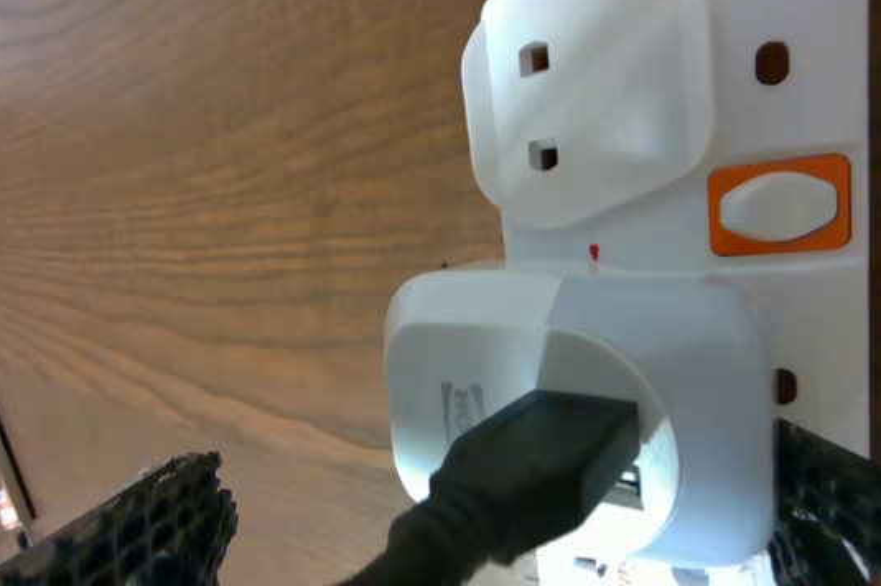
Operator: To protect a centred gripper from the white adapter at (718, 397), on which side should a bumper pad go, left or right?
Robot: right
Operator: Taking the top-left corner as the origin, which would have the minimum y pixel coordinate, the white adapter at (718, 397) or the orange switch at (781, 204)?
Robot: the orange switch
